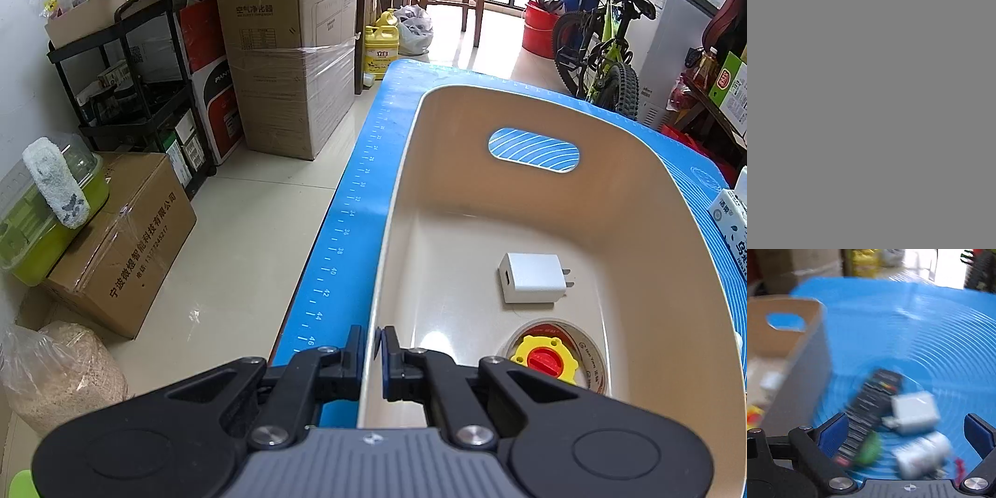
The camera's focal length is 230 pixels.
A straight line from the spot at <987, 295> to the black remote near <871, 407> would be 42 centimetres long.
A straight line from the spot at <819, 402> to the bin near <800, 345> would be 11 centimetres long.
A straight line from the spot at <924, 268> to the spot at <833, 318> would be 146 centimetres long.
A straight line from the spot at <831, 348> to the spot at <919, 402> would be 20 centimetres long.
The estimated depth of the black remote near <871, 407> from the camera is 29 centimetres.
